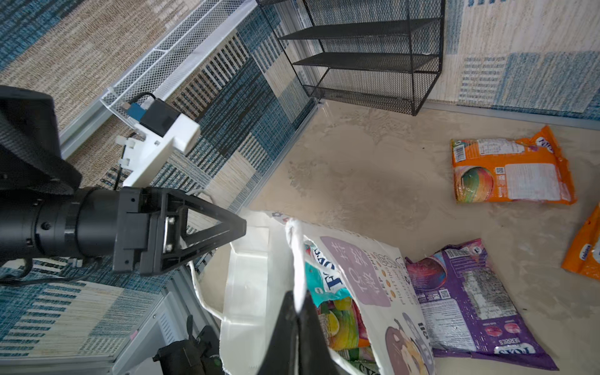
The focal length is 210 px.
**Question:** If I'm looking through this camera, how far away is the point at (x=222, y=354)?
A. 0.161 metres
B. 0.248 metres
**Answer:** B.

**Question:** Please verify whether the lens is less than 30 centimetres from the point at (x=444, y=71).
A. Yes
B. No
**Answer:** B.

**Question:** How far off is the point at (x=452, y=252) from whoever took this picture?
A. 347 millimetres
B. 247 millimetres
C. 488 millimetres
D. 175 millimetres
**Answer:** A.

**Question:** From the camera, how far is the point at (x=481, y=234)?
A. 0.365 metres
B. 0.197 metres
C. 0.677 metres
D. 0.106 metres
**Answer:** A.

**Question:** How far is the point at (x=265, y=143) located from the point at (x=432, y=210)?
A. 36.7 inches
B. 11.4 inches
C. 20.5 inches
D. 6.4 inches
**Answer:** C.

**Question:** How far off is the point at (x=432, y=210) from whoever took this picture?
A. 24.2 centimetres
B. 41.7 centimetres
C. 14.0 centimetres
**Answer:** B.

